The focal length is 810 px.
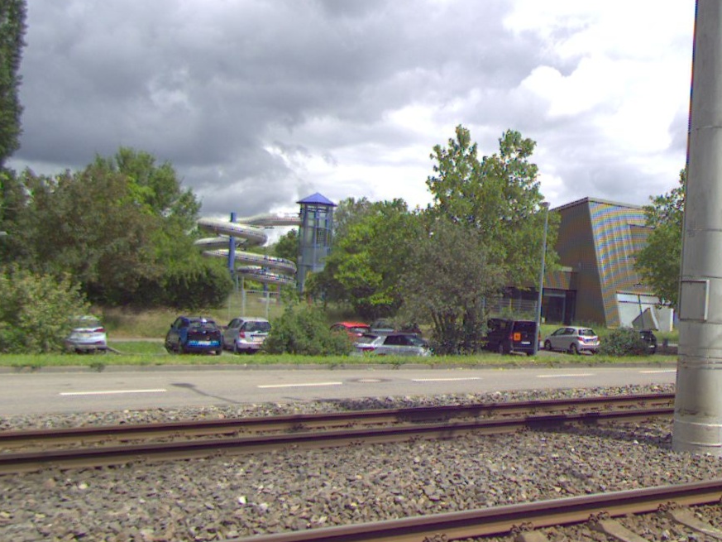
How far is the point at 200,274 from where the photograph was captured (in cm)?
5018

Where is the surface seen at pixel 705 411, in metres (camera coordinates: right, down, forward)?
(3.38, 1.33, 7.58)

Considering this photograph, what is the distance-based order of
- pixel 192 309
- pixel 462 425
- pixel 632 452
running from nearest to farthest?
pixel 632 452 < pixel 462 425 < pixel 192 309

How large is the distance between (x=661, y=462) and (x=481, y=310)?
19.7 metres

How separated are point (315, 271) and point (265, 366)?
3625cm

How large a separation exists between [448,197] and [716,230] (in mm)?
31482

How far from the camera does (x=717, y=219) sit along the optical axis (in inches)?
301

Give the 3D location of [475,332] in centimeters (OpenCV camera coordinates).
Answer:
(393, 199, 2738)

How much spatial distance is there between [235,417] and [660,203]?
4534cm

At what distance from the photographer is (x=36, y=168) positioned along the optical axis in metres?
41.4

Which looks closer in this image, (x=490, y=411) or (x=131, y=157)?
(x=490, y=411)

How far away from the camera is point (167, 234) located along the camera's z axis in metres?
51.9

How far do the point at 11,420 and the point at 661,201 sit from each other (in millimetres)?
46376

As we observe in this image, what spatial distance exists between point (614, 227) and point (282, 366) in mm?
52014

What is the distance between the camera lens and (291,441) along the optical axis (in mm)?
7386

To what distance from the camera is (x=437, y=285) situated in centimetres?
2709

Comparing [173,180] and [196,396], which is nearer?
[196,396]

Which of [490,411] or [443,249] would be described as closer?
[490,411]

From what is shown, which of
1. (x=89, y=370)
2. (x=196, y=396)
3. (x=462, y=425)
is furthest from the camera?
(x=89, y=370)

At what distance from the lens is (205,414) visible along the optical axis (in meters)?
8.87

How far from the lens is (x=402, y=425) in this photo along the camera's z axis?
810 centimetres

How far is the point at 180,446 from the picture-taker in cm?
721

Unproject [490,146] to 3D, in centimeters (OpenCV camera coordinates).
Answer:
(676, -616, 4184)
